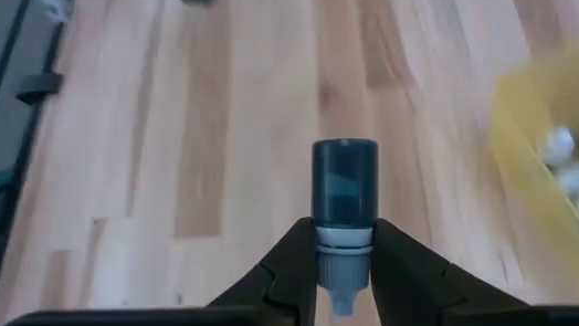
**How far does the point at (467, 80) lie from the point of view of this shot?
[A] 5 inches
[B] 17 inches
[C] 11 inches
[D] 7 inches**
C

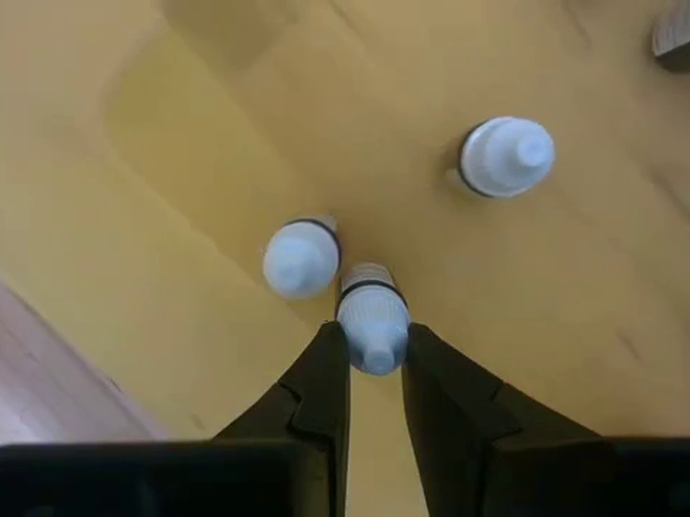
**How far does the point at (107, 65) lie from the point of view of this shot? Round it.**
5 inches

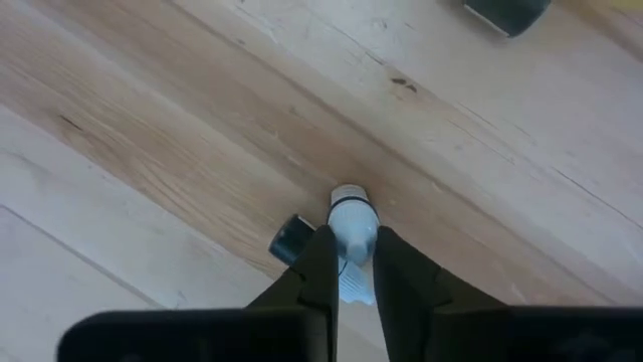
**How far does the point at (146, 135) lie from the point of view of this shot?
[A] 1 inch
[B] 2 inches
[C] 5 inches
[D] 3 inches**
C

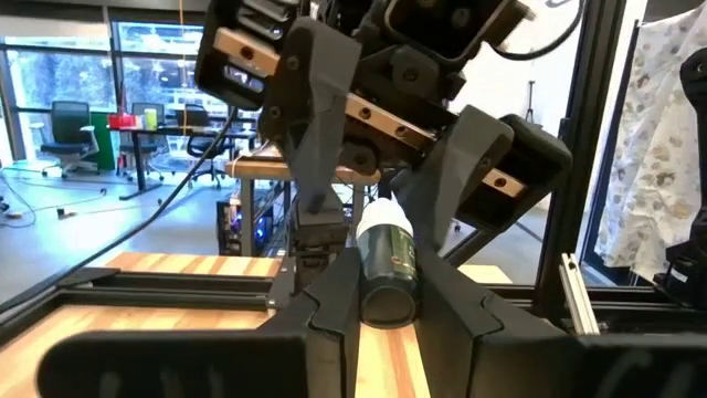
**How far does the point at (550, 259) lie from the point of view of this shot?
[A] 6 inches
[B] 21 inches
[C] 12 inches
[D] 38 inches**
B

